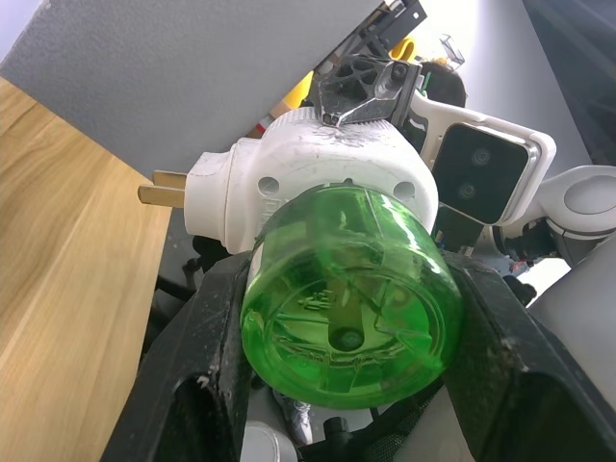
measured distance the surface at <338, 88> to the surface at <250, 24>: 0.682 m
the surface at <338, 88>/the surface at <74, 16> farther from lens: the surface at <74, 16>
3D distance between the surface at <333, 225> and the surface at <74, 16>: 0.730 m
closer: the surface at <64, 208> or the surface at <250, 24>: the surface at <64, 208>
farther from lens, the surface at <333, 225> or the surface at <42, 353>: the surface at <42, 353>
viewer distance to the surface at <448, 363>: 0.076 m
